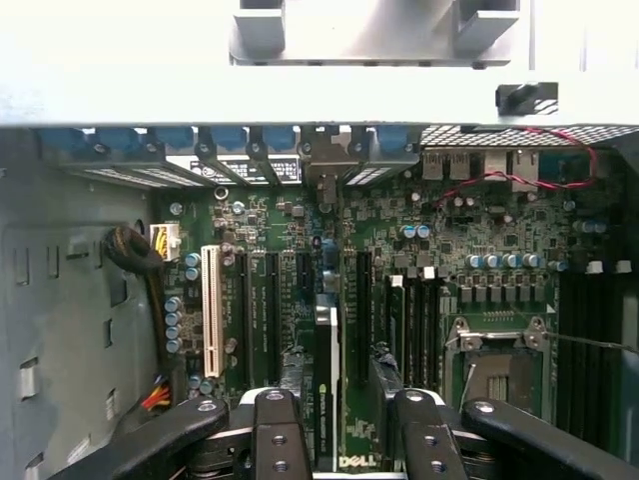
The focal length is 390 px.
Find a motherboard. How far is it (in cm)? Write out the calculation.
Location: (429, 270)
Edge pixels: (167, 344), (559, 286)
Span in pixels = √((559 − 167)² + (344 − 286)²) = 396 px
Real span ≈ 27.4 cm
Depth = focal length × real span ÷ span in pixels = 390 × 27.4 ÷ 396 = 27.0 cm
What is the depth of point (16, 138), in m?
0.14
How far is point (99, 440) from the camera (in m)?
0.20
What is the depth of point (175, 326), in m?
0.26
